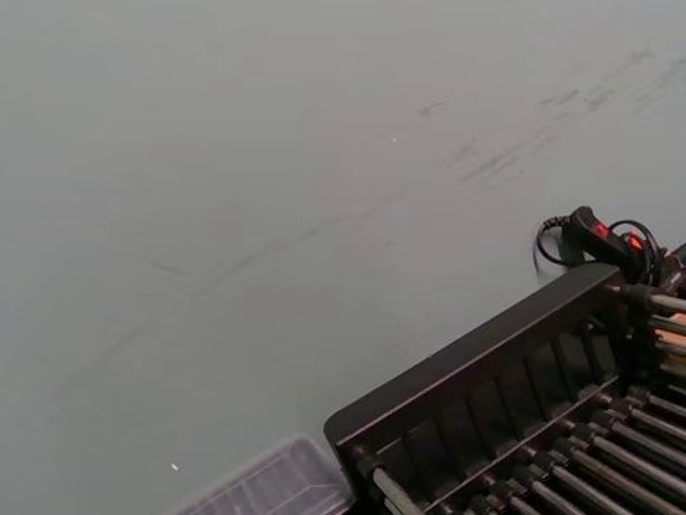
(1) Of the two, the black box located at (571, 430) and the glue gun located at (608, 240), which one is farther back?
Solution: the glue gun
(2) Of the two, the spot at pixel (474, 305) and the spot at pixel (223, 371), which one is farther back?
Solution: the spot at pixel (474, 305)
(3) Of the two, the spot at pixel (115, 192) and the spot at pixel (582, 196), which one is farther back?
Solution: the spot at pixel (582, 196)
(4) Of the two, the spot at pixel (411, 199) and the spot at pixel (290, 28), which one is farther back?
Solution: the spot at pixel (411, 199)
(5) Q: distance between the glue gun located at (608, 240) and the black box located at (571, 430)?
Solution: 0.167 metres
(6) Where along the depth axis is the spot at pixel (373, 165), counting from the camera?
Solution: 0.431 metres
(7) Quick check: how far is the spot at pixel (474, 305) from the spot at pixel (411, 199)?
Solution: 0.116 metres
(8) need distance the spot at pixel (115, 192) to the spot at pixel (582, 196)
Solution: 0.388 metres
